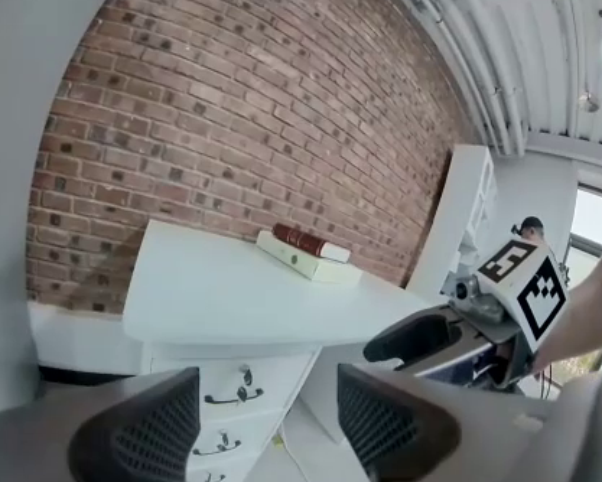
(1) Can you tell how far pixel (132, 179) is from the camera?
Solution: 57.0 centimeters
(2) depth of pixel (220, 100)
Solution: 66.3 centimeters
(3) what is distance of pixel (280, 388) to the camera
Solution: 39.0 centimeters
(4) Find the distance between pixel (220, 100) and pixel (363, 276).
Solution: 98.2 centimeters
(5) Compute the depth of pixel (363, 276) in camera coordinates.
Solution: 108.5 centimeters
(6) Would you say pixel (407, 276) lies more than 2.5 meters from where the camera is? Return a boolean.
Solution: false
